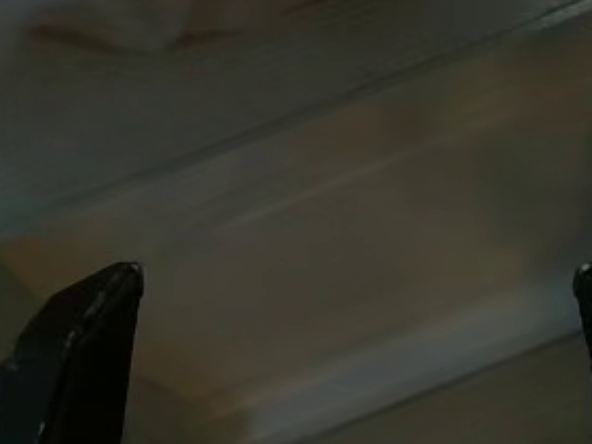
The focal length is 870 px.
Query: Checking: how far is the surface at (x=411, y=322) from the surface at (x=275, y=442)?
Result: That's roughly 8.9 cm.
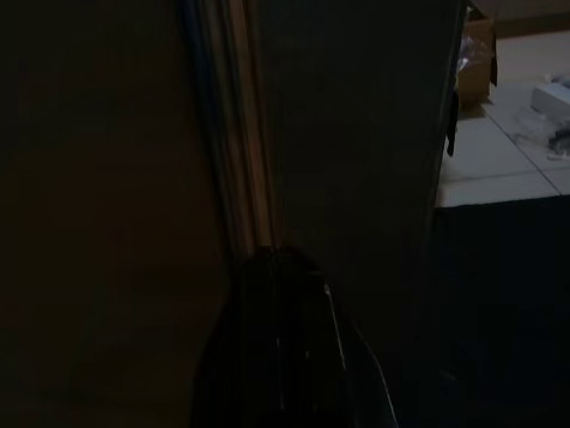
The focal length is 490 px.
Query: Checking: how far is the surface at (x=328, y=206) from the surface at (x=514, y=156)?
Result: That's roughly 104.8 cm.
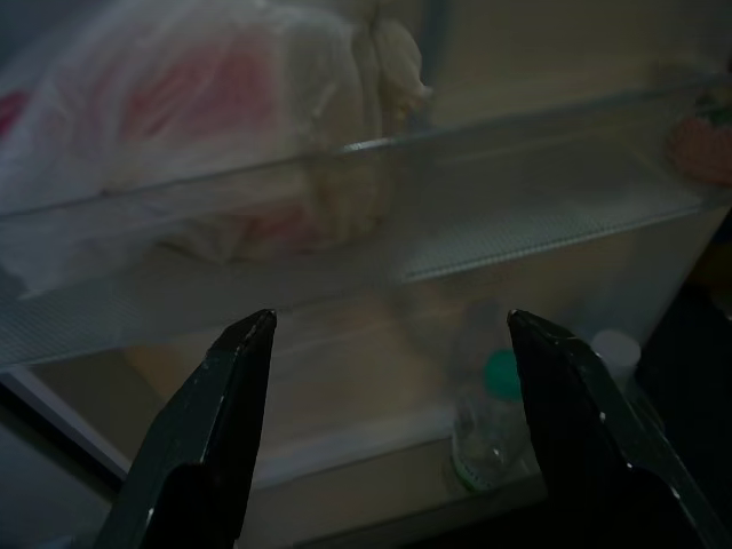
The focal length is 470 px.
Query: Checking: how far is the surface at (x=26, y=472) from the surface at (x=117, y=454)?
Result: That's roughly 4.8 cm.
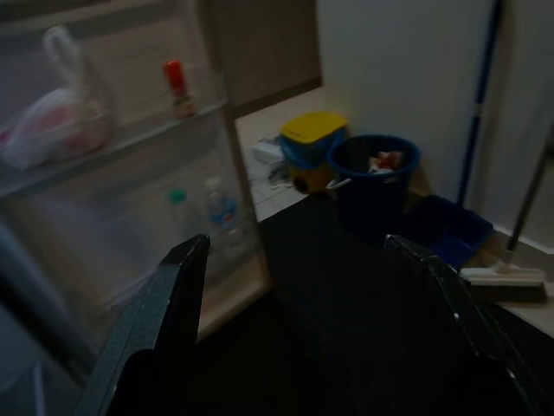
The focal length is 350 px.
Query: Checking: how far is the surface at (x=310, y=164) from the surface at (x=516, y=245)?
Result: That's roughly 55.0 cm.
